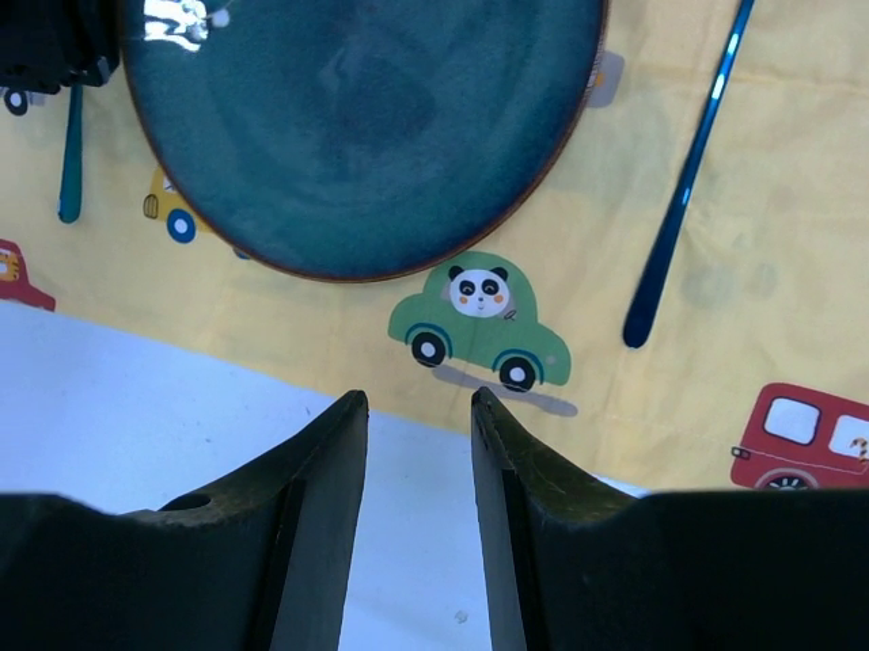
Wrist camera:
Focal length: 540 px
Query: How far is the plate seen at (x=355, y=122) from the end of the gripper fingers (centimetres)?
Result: 15cm
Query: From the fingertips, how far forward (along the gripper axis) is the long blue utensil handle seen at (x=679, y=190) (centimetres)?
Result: 10cm
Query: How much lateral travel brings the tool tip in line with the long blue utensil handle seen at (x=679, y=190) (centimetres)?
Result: right: 11cm
